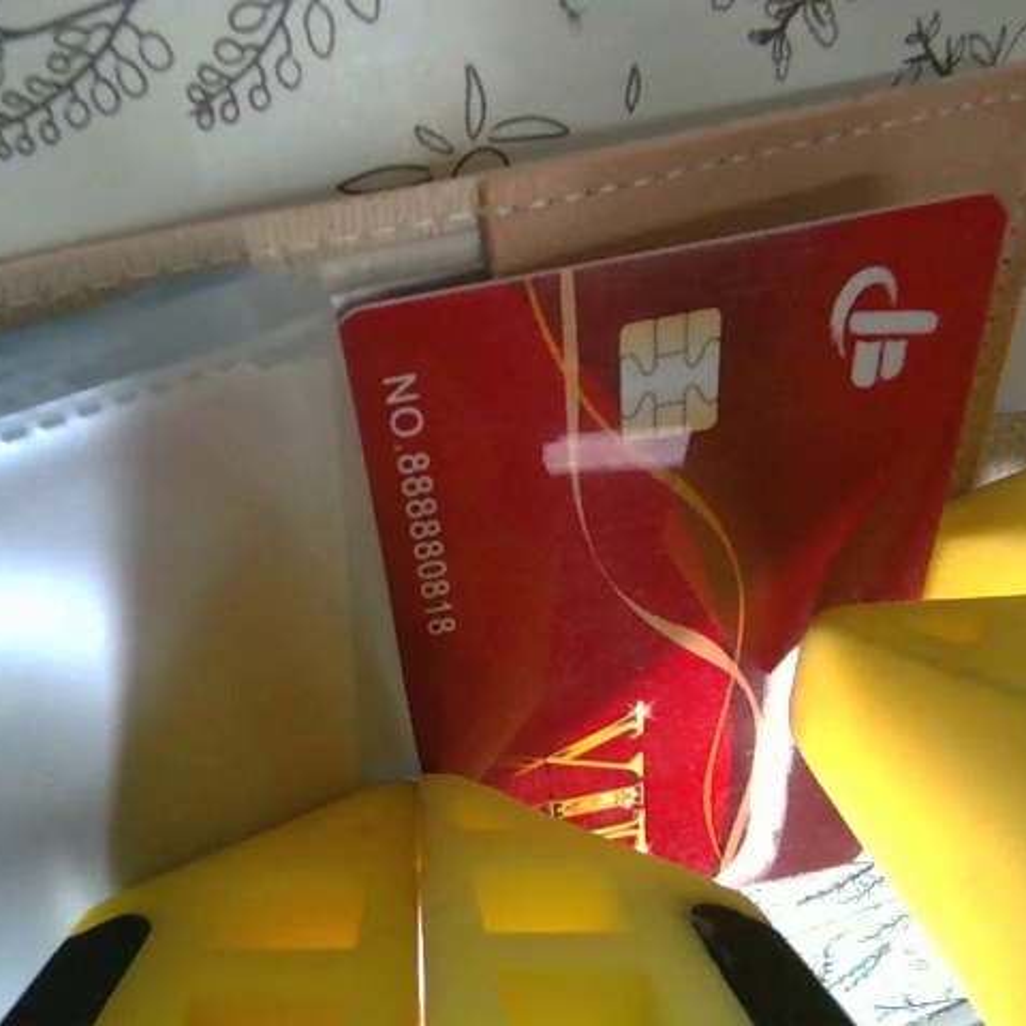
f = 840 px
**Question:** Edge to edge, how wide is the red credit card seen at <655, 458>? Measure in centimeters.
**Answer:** 5.4 cm wide.

